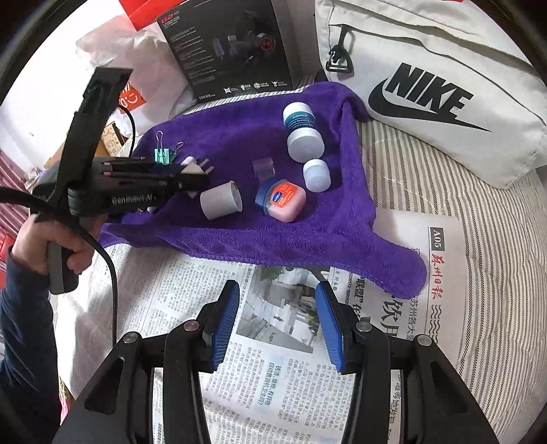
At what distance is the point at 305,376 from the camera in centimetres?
12.1

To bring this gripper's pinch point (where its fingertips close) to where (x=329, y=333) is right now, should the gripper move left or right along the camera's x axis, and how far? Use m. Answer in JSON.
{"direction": "right", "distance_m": 0.022}

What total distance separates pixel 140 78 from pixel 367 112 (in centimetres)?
38.7

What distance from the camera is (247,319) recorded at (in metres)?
0.151

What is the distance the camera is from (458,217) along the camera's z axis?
0.476 ft

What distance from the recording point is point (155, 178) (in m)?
0.153

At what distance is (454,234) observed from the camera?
0.130 metres

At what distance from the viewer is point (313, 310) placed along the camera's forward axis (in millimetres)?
144

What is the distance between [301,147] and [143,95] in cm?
34.5

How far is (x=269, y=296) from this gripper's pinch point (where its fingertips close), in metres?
0.032

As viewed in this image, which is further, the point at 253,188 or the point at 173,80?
the point at 173,80

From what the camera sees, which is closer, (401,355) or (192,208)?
(401,355)

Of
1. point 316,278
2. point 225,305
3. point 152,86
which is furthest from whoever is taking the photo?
point 152,86

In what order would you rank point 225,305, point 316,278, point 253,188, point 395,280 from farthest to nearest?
point 253,188 → point 316,278 → point 395,280 → point 225,305

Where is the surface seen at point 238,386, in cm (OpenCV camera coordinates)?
(-3.0, 11.6, 12.4)

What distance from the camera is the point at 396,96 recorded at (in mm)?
167

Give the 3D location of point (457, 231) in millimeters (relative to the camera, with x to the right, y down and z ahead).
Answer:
(152, -1, 130)

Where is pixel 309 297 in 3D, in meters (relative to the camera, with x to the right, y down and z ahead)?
(0.023, 0.049, 0.150)

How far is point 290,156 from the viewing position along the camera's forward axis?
216 millimetres

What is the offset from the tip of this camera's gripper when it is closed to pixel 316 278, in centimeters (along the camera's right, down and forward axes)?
(2.8, -0.1, 2.7)

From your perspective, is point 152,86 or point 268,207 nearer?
point 268,207

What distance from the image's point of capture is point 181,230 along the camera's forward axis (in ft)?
0.520

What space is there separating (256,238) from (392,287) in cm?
10.0

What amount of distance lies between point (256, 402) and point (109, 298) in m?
0.209

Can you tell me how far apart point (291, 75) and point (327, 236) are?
31.6 cm

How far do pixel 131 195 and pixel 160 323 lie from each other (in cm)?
12.0

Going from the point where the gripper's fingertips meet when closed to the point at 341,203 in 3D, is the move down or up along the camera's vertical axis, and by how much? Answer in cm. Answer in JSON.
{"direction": "up", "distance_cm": 6.0}
